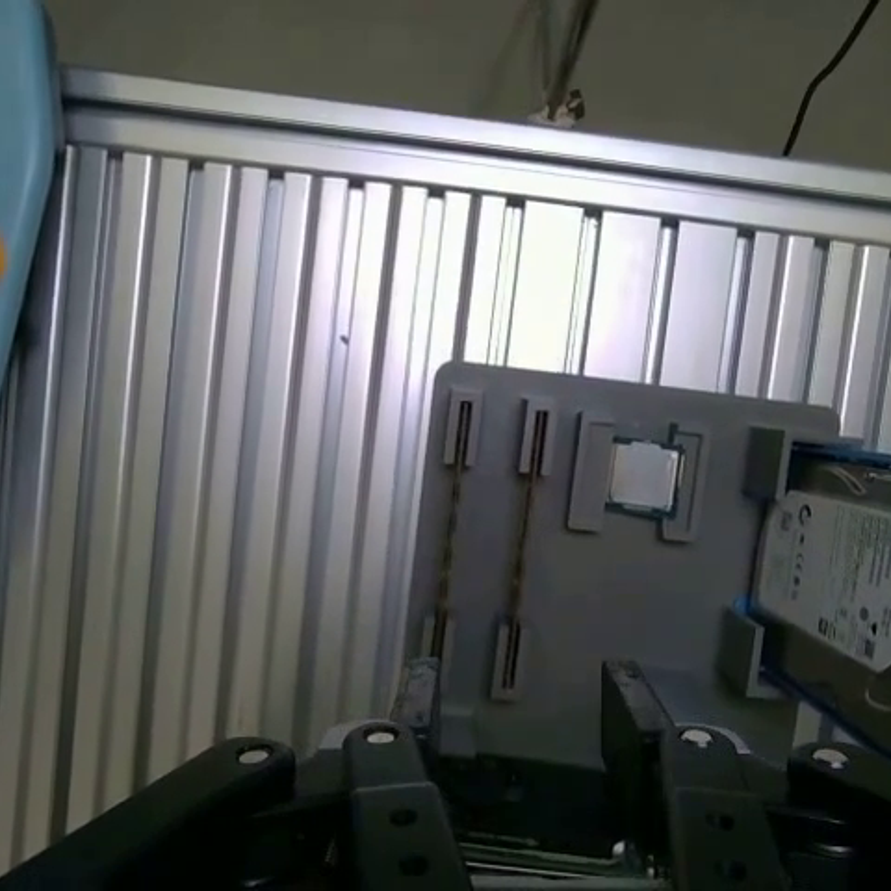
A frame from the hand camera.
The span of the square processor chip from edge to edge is 3.2 cm.
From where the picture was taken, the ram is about 36.2 cm away.
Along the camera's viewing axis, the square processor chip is 35.6 cm out.
